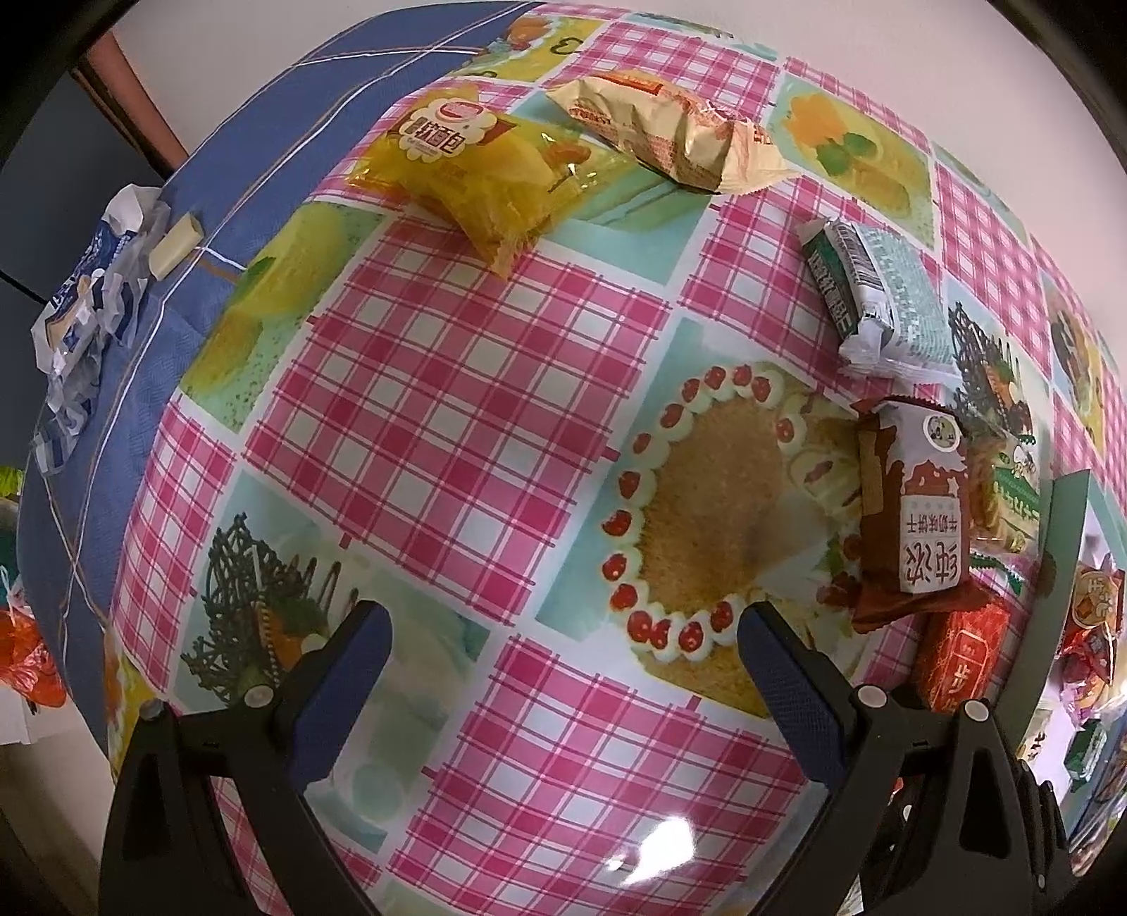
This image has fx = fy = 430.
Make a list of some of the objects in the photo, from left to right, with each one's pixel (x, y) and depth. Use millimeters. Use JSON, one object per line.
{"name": "yellow bread package", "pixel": [505, 179], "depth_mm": 111}
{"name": "white green snack packet", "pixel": [876, 289], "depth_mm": 112}
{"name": "brown snack packet", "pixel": [916, 519], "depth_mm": 104}

